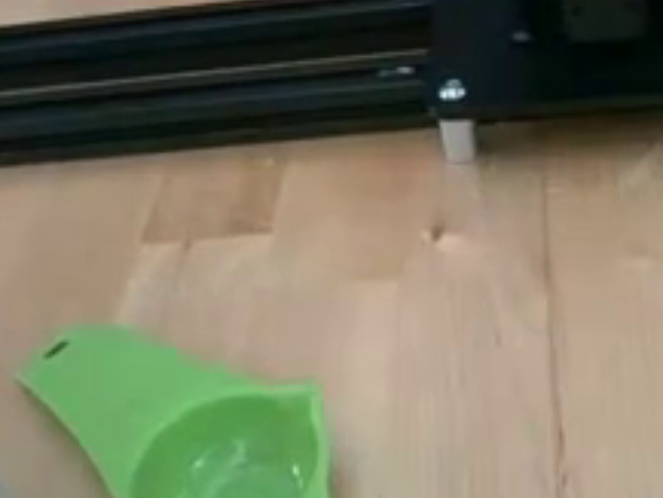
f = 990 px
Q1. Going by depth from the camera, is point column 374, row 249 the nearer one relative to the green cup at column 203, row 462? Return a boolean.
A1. false

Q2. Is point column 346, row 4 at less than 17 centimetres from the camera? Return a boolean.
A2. false

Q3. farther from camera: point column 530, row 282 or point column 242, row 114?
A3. Checking point column 530, row 282 against point column 242, row 114, the farther from the camera turns out to be point column 242, row 114.

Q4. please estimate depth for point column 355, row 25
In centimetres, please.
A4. In camera coordinates, point column 355, row 25 has a depth of 40.1 centimetres.

